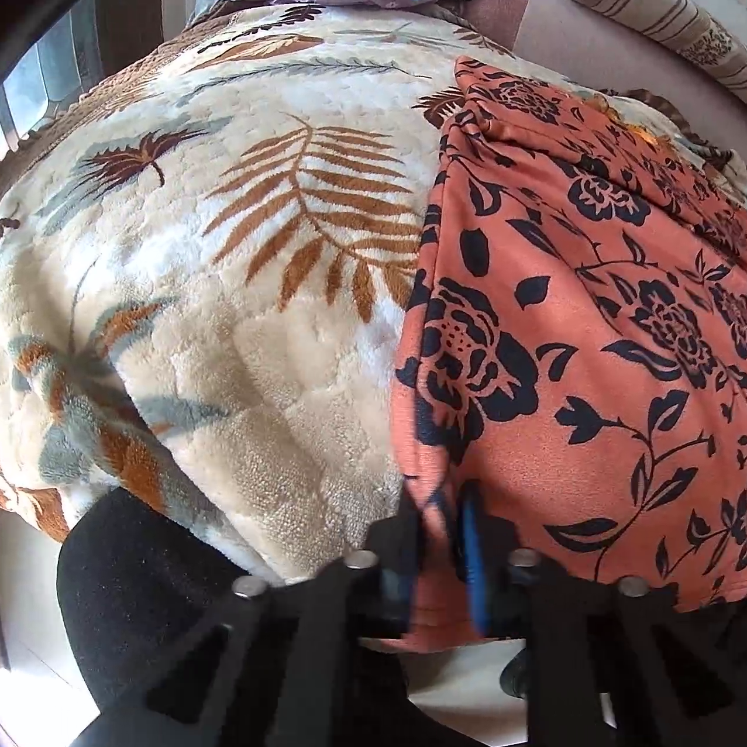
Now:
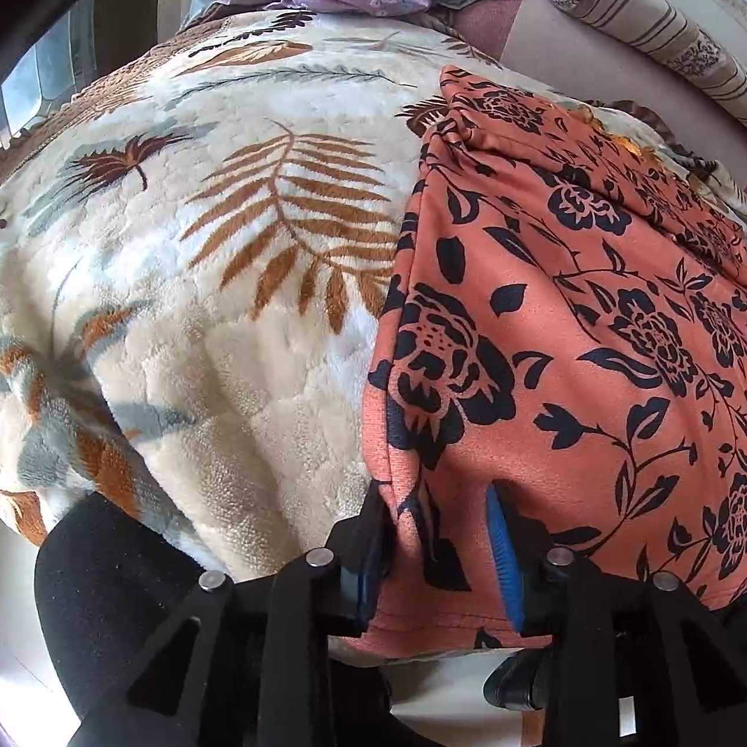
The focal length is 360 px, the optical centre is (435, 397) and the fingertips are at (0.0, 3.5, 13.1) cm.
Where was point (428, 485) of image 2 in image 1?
[454, 480]
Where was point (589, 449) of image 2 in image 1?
[607, 443]
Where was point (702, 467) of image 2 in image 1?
[721, 459]
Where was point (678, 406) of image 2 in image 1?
[697, 399]
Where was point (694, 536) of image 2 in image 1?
[712, 527]
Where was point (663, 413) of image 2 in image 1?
[682, 405]
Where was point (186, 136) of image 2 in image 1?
[201, 131]
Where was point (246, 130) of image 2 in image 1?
[262, 124]
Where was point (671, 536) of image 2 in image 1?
[690, 528]
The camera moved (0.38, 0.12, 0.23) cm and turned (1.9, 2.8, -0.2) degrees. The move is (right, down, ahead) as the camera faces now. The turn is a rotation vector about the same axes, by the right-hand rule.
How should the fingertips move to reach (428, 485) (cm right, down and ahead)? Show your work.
In image 1: (454, 480)
Lens distortion: too large to triangulate
Estimated depth ≈ 11.2 cm
Right of the camera = (x - centre x) × depth / focal length = (428 - 435) × 11.2 / 360 = -0.2 cm
Down from the camera = (y - centre y) × depth / focal length = (485 - 397) × 11.2 / 360 = 2.7 cm
Offset = (right, down, depth) - fingertips = (-0.2, 2.7, 11.2) - (0.0, 3.5, 13.1) = (-0.2, -0.8, -1.9) cm
If I closed now, would that point be between the fingertips? maybe
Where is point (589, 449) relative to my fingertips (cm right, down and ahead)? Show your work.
In image 1: (607, 443)
Lens distortion: too large to triangulate
Estimated depth ≈ 13.7 cm
Right of the camera ≈ 6.3 cm
Down from the camera ≈ 2.2 cm
Offset = (right, down, depth) - fingertips = (6.3, 2.2, 13.7) - (0.0, 3.5, 13.1) = (6.3, -1.3, 0.6) cm
If I closed now, would that point be between the fingertips? no
